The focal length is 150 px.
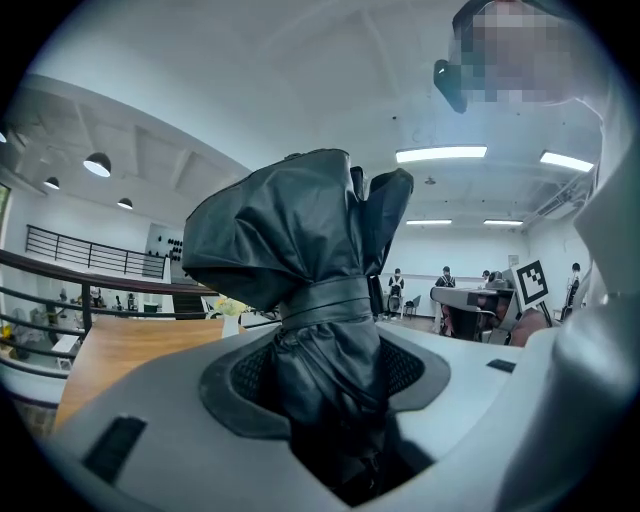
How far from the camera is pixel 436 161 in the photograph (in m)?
2.30

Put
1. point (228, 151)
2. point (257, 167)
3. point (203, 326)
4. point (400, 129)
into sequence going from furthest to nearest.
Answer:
point (400, 129)
point (257, 167)
point (228, 151)
point (203, 326)

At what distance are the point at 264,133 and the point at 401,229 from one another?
5068 mm

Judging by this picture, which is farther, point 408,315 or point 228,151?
point 408,315

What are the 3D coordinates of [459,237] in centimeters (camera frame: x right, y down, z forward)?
(457.8, -52.9, 398.1)

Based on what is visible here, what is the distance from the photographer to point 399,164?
272.1cm

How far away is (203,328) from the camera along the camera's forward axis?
0.82 m

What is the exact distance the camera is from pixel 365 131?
215.7 cm

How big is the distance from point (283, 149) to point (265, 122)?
1.290ft

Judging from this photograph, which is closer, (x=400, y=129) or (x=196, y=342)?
(x=196, y=342)

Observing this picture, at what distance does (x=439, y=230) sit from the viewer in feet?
14.23

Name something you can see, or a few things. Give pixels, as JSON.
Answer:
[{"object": "strap", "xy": [322, 301]}]

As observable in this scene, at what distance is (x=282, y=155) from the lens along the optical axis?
1637 millimetres

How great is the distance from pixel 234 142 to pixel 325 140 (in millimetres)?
1899

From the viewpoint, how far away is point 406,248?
488.5 cm

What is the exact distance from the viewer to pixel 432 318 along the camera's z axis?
13.916 ft

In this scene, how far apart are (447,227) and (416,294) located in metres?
2.54

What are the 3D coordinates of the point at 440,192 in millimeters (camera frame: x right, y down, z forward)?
(3045, -1567, 3133)
